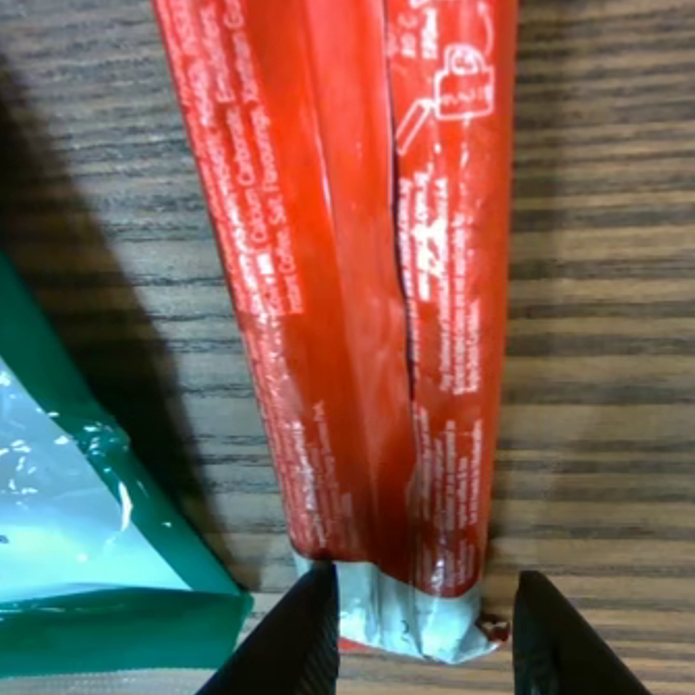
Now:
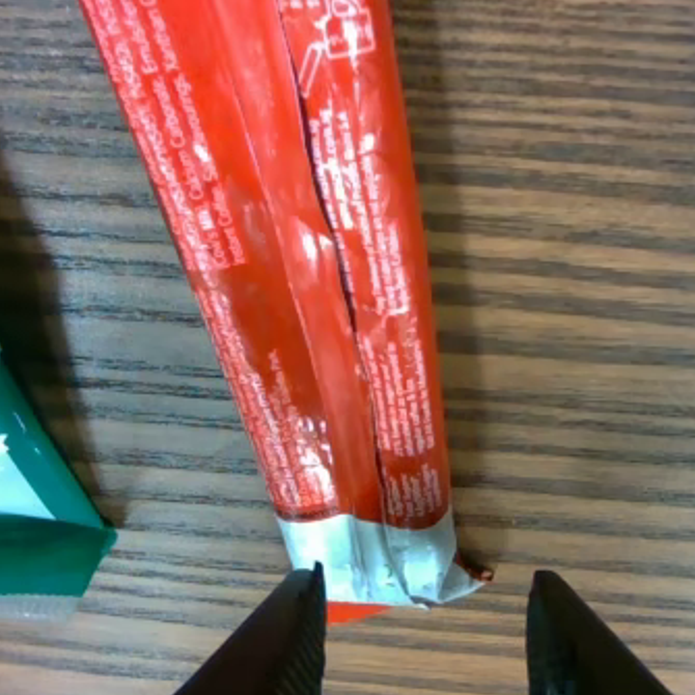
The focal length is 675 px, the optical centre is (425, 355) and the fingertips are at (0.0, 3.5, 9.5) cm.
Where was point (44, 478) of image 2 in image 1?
[177, 552]
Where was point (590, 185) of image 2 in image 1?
out of view
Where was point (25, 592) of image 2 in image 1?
[164, 666]
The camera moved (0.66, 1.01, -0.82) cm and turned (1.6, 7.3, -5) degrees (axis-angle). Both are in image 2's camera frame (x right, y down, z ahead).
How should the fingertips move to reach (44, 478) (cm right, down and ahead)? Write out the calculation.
Match in image 1: (177, 552)
Lens distortion: small
With the camera's turn undone = (177, 552) rotated by (-1.6, -7.3, 5) degrees = (53, 557)
Shift in y = 557 - 478 = 79 px
Pixels from centre = 557 - 355 = 202 px
Depth = (focal length * move down - pixels from centre * move ahead) / shift = (675 * 1.01 - 202 * (-0.82)) / 79 = (681.75 - (-165.64)) / 79 = 847.39 / 79 = 10.7 cm
Right of the camera = (x - centre x) * depth / focal length = (44 - 425) * 10.7 / 675 = -6.0 cm
Down from the camera = (y - centre y) * depth / focal length = (478 - 355) * 10.7 / 675 = 1.9 cm
From the fingertips = (right, down, depth) - fingertips = (-6.0, 1.9, 10.7) - (0.0, 3.5, 9.5) = (-6.0, -1.6, 1.2) cm
Between the fingers? no
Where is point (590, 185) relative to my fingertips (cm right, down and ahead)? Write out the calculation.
Match in image 1: out of view, so can't triangulate
Depth by eye ≈ 7.7 cm
Right of the camera = (x - centre x) * depth / focal length = (590 - 425) * 7.7 / 675 = 1.9 cm
Down from the camera = (y - centre y) * depth / focal length = (185 - 355) * 7.7 / 675 = -1.9 cm
From the fingertips = (right, down, depth) - fingertips = (1.9, -1.9, 7.7) - (0.0, 3.5, 9.5) = (1.9, -5.4, -1.8) cm
Between the fingers? no
